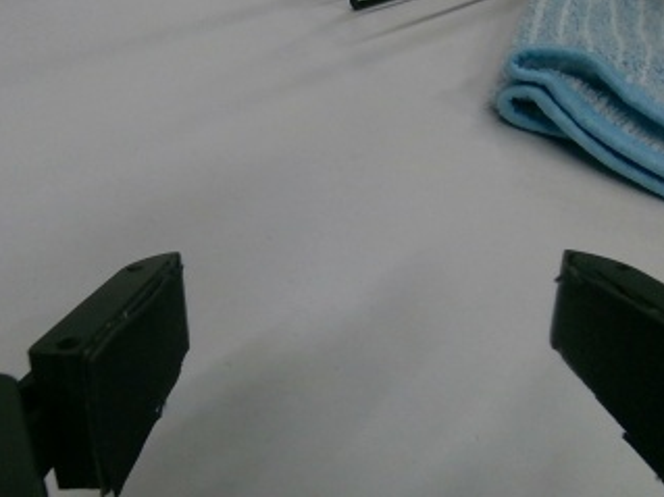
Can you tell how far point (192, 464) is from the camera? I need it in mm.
It's 113 mm away.

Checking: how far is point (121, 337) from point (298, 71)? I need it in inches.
Close to 6.9 in.

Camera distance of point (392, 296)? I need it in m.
Somewhere near 0.149 m.

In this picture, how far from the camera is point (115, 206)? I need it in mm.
It's 155 mm away.

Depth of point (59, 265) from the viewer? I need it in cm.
Estimated at 13.9 cm.

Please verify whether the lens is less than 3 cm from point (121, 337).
no

